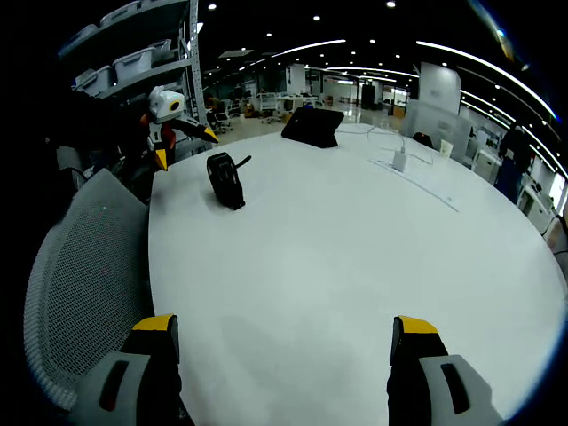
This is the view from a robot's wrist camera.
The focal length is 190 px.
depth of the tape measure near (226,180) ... 12 inches.
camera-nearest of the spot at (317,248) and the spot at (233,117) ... The spot at (317,248).
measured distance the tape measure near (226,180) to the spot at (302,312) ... 10 inches.
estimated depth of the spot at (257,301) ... 8 inches.
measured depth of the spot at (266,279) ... 8 inches.
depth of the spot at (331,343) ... 6 inches.
